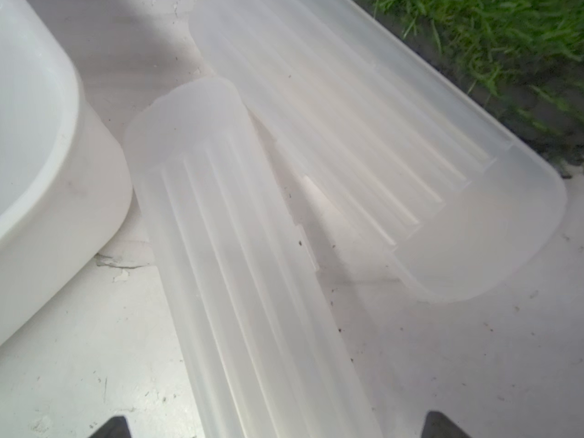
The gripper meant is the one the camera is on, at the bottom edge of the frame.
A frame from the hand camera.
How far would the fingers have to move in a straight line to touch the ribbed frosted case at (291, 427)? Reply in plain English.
Straight-line range from the fingertips to the ribbed frosted case at (291, 427): 6.4 centimeters.
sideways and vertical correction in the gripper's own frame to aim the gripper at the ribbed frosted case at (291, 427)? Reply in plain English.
To center the ribbed frosted case at (291, 427) on the tool axis, the gripper moves 0.9 centimeters right and 5.1 centimeters down.
